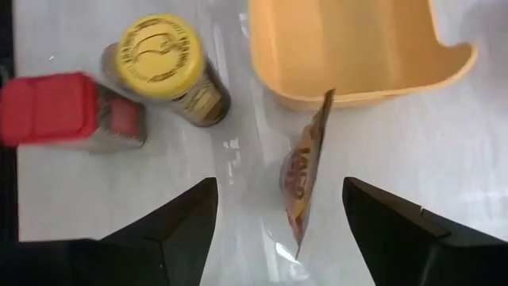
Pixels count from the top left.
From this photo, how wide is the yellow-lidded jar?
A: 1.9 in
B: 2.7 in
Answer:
A
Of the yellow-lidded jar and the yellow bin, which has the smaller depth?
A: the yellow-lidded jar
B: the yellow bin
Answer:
A
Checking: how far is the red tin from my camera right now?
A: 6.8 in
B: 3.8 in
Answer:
A
